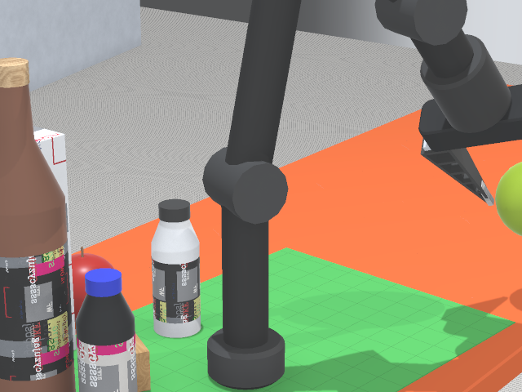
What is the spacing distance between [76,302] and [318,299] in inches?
9.88

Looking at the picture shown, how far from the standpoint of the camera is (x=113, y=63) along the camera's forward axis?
590.5 centimetres

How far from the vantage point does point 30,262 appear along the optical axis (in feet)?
3.425

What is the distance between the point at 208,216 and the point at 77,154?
10.110 ft

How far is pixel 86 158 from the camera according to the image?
4.544 metres

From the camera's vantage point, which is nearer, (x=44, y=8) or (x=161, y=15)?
(x=44, y=8)

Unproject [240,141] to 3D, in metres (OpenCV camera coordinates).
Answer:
(-0.017, -0.045, 1.089)

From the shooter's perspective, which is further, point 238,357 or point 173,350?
point 173,350

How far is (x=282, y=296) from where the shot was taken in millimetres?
1339

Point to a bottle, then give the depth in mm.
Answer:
(175,272), 1224 mm

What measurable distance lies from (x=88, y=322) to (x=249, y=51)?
25.9 centimetres

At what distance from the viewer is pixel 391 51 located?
6.110 m

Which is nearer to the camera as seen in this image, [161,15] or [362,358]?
[362,358]

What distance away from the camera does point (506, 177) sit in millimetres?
1277

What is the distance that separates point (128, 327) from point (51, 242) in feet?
0.306

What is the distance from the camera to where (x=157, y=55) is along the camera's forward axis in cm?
604.2

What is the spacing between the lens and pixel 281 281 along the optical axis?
1377mm

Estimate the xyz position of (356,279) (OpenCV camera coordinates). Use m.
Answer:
(0.101, 0.089, 1.381)
